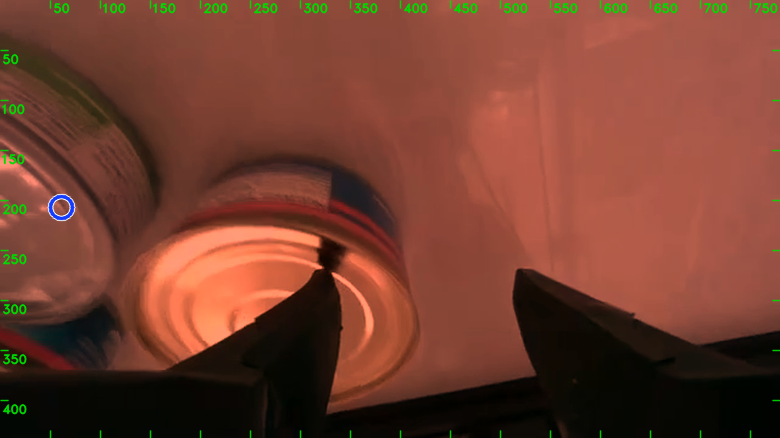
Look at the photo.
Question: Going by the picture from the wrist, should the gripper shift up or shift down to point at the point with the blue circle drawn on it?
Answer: Up.

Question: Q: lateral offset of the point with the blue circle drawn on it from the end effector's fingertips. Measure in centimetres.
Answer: Left by 10.7 cm.

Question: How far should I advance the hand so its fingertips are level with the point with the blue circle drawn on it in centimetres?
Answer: 0.9 cm.

